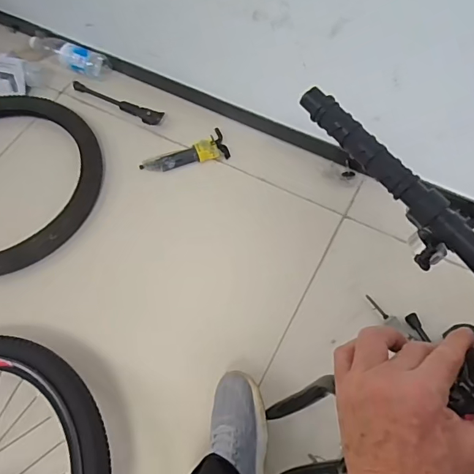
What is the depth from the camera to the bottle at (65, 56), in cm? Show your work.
Edges: (29, 39), (109, 70)
Physical span across the view: about 22.7 cm
Apparent span = sqrt((109 - 29)^2 + (70 - 39)^2) = 86 px
Focal length: about 450 px
Depth = focal length * physical span / apparent span = 450 * 22.7 / 86 = 118.8 cm
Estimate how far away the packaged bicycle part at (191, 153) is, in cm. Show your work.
Edges: (139, 169), (220, 131)
Physical span across the view: about 21.1 cm
Apparent span = sqrt((220 - 139)^2 + (169 - 131)^2) = 89 px
Depth = focal length * physical span / apparent span = 450 * 21.1 / 89 = 106.7 cm
